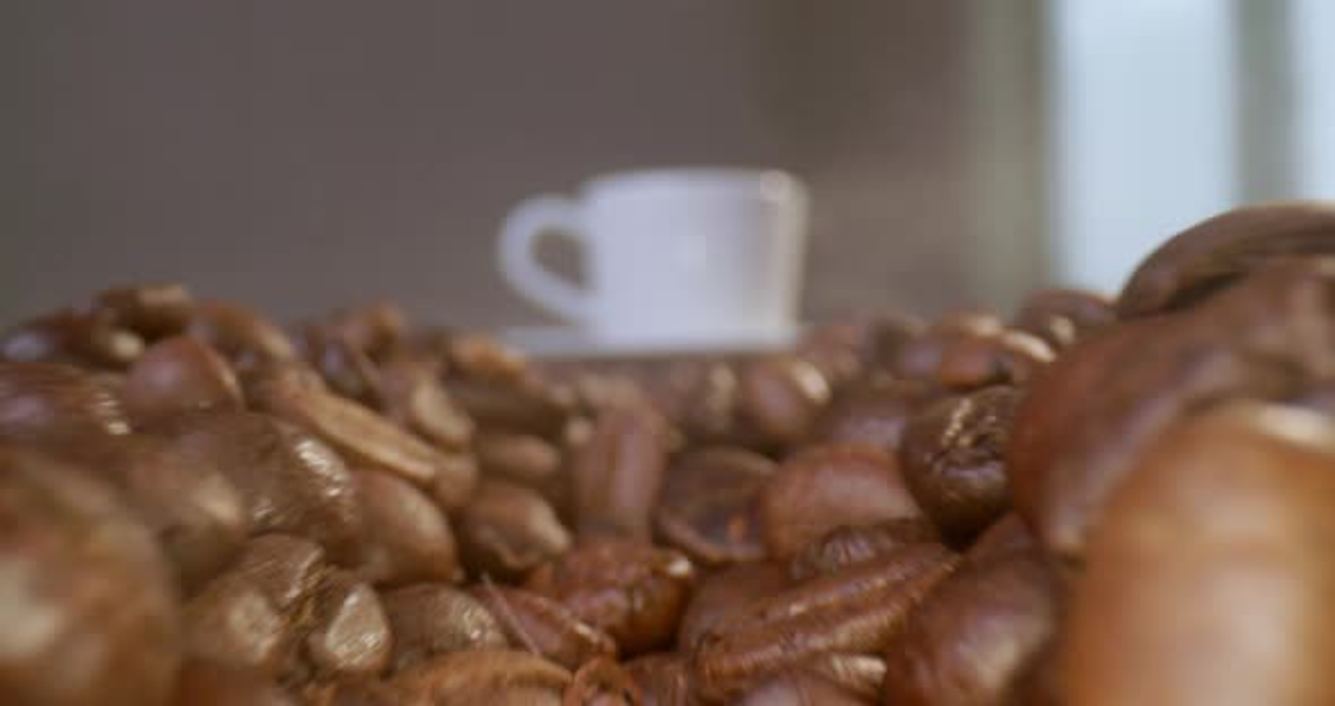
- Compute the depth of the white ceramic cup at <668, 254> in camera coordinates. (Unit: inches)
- That's 18.8 in.
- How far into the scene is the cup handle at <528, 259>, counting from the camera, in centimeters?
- Somewhere near 51.2 cm.
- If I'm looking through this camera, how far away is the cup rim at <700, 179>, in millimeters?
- Estimated at 473 mm.
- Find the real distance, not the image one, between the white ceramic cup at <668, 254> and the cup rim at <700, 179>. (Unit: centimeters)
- Best guess: 2.2 cm.
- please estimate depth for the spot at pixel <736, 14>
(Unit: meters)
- It's roughly 0.673 m from the lens.
